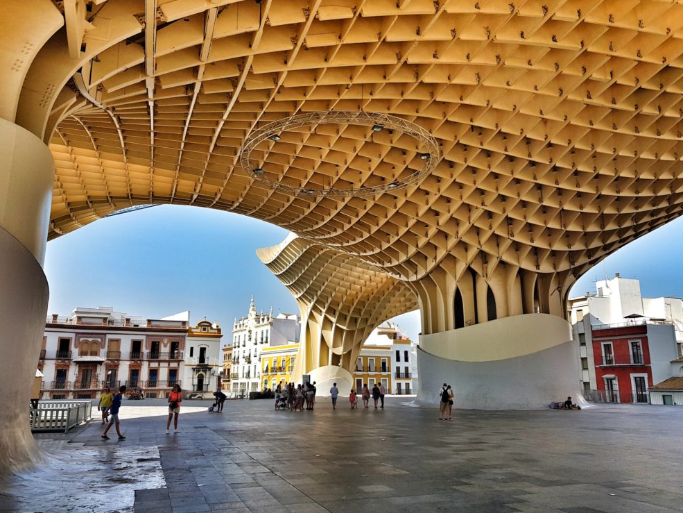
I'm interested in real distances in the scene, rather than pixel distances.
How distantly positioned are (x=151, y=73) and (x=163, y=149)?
9.12 meters

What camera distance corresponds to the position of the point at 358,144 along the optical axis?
24.0 m

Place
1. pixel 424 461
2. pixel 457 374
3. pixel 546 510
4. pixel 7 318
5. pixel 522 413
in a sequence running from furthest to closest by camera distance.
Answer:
pixel 457 374 > pixel 522 413 > pixel 424 461 > pixel 7 318 > pixel 546 510

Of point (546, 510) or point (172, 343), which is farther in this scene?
point (172, 343)

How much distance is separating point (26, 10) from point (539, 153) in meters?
20.9

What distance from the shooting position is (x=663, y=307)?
61800mm

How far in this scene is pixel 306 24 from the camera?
14938 mm

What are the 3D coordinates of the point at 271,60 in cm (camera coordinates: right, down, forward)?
(-231, -646, 1705)

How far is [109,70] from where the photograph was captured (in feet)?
47.5

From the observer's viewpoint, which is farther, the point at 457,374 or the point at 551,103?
the point at 457,374

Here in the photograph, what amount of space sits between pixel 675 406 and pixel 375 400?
2386cm

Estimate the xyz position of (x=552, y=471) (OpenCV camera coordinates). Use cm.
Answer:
(397, 402, 974)

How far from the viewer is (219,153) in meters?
24.2

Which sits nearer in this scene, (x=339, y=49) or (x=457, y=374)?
(x=339, y=49)

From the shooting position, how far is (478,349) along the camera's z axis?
32.8 m

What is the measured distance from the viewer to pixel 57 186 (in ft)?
91.4

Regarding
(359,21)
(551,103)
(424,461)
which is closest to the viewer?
(424,461)

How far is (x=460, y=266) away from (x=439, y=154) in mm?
11363

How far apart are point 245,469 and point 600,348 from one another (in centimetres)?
5342

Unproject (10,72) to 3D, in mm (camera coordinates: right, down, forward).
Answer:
(-6890, -3821, 10757)

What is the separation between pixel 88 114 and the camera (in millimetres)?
20101

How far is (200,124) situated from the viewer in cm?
2125

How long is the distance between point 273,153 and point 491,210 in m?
12.7
